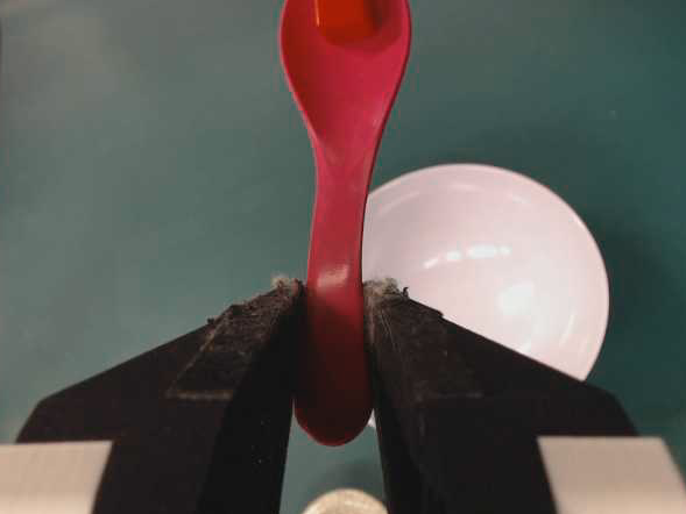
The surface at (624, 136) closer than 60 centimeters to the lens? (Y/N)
Y
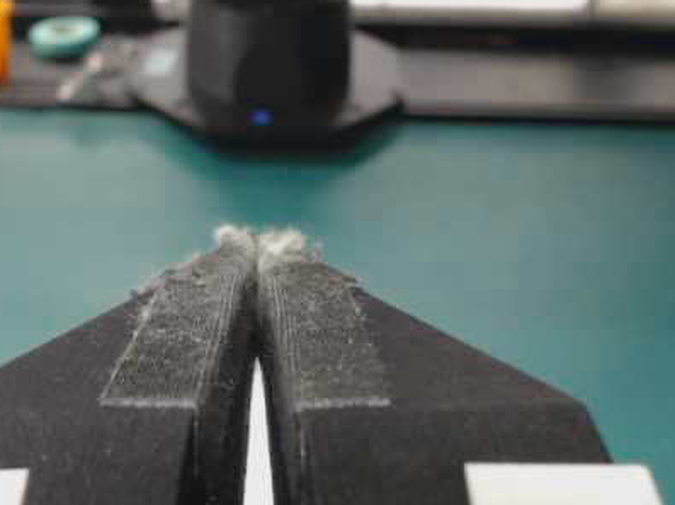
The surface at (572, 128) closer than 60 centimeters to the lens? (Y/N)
N
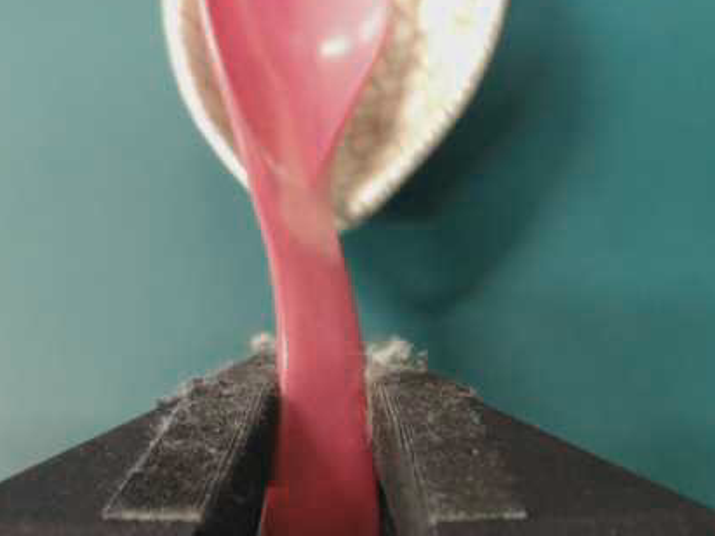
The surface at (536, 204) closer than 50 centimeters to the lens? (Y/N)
Y
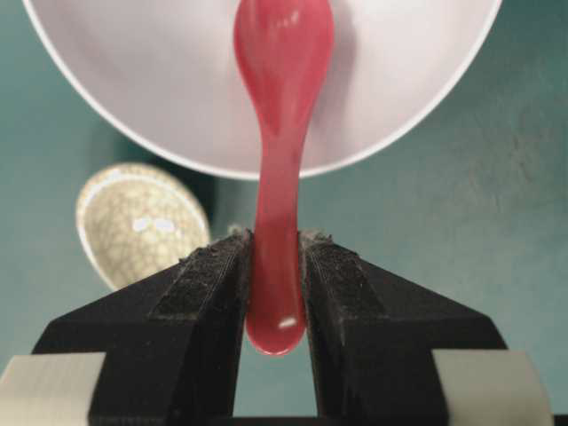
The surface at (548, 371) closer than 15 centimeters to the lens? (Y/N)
N
